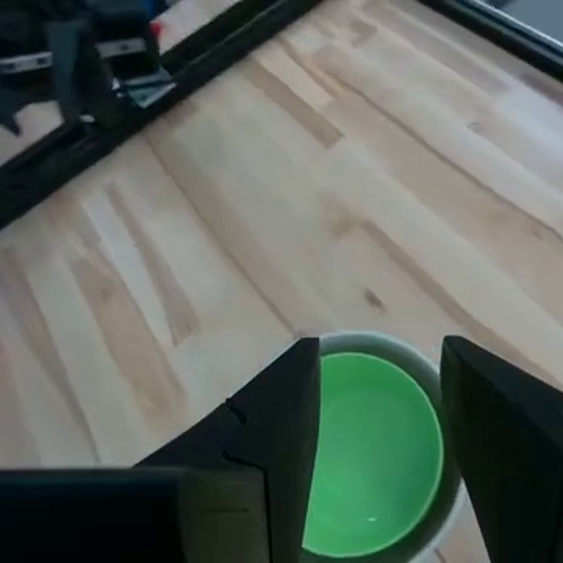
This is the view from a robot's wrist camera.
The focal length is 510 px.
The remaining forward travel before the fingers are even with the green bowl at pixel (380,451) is twenty centimetres.
